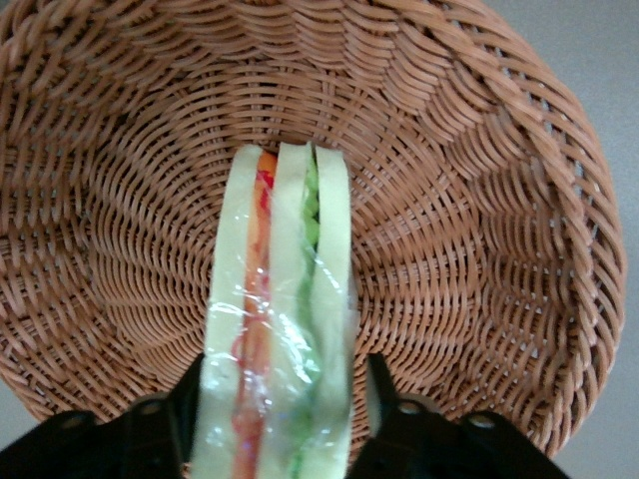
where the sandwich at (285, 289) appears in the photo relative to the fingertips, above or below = above
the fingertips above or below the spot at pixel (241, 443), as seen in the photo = above
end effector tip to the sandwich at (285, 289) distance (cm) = 5
